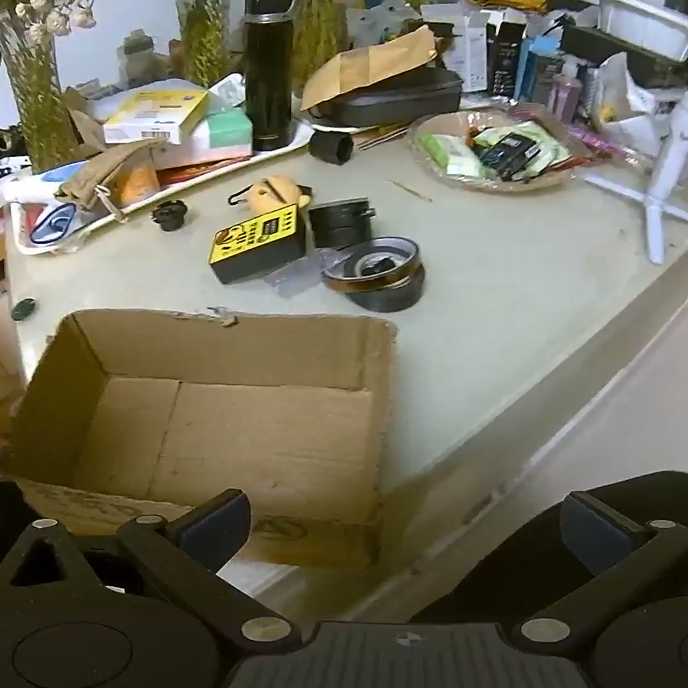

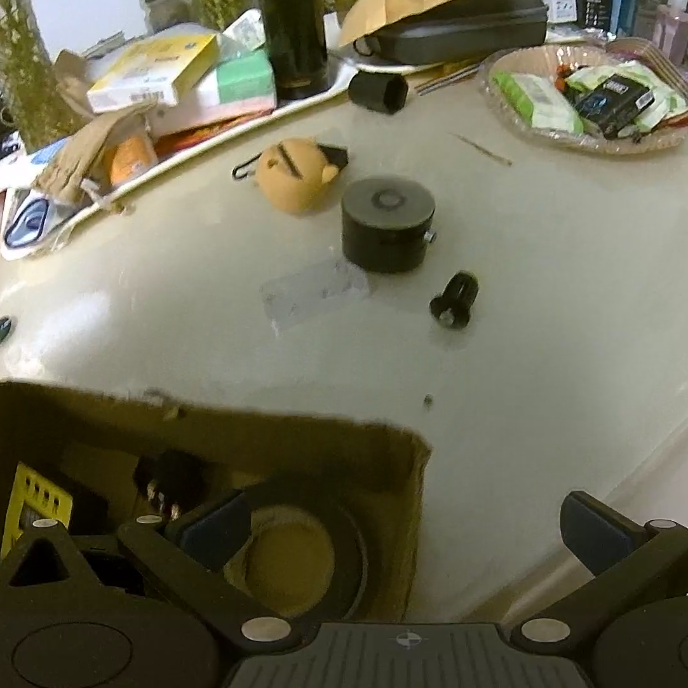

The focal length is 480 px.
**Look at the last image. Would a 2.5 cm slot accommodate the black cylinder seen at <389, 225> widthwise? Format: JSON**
{"answer": false}

